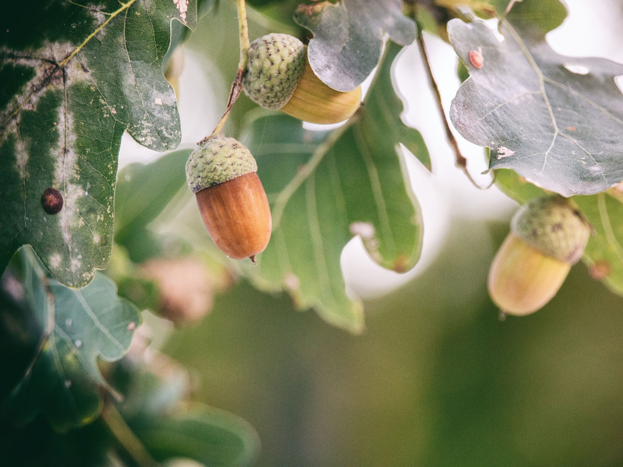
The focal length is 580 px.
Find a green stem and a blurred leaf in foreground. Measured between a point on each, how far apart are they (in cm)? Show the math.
Green stem: pixel (443, 113), depth ≈ 11.5 cm
Blurred leaf in foreground: pixel (69, 345), depth ≈ 13.6 cm
Difference across the image ≈ 10.0 cm
Depth difference = 13.6 − 11.5 = 2.1 cm
Total distance = √(difference across the image² + depth difference²) = √(10.0² + 2.1²) = 10.2 cm
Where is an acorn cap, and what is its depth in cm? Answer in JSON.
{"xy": [553, 228], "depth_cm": 13.8}
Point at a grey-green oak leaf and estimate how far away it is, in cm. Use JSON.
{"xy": [550, 102], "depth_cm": 11.5}
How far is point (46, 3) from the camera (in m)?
0.10
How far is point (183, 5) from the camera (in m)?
0.11
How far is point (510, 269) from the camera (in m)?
0.14
